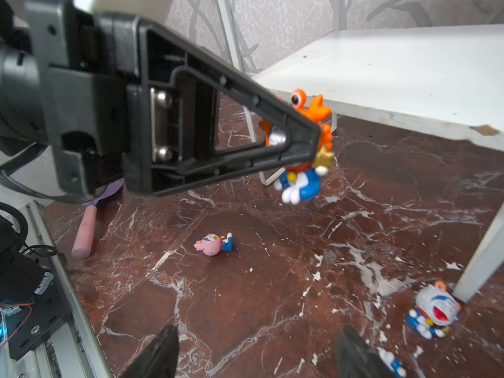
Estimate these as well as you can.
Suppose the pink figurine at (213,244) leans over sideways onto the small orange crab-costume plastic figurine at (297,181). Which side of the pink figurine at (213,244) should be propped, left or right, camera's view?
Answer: Right
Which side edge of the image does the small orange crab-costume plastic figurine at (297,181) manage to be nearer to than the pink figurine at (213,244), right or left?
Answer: Right
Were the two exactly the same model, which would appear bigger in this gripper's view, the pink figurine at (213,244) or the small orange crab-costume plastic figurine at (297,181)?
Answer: The small orange crab-costume plastic figurine
